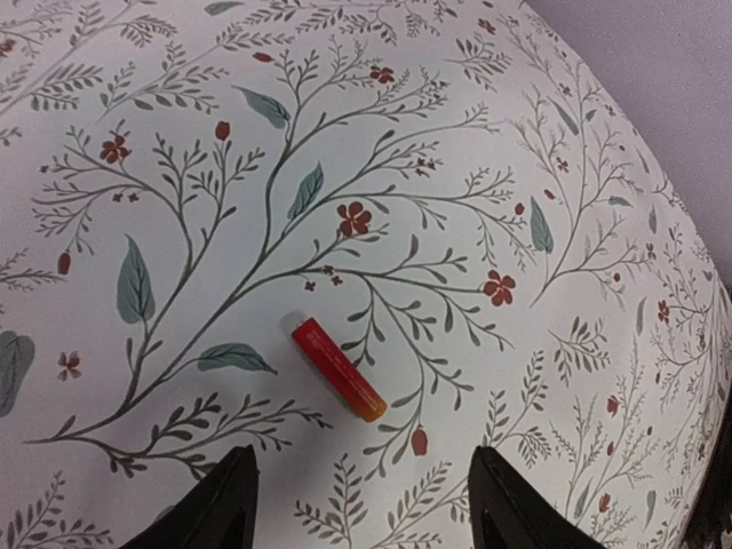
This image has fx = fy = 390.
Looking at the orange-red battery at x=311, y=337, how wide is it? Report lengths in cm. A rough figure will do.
1 cm
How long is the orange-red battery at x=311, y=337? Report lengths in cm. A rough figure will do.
4 cm
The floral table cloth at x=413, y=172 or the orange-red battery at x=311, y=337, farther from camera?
The floral table cloth
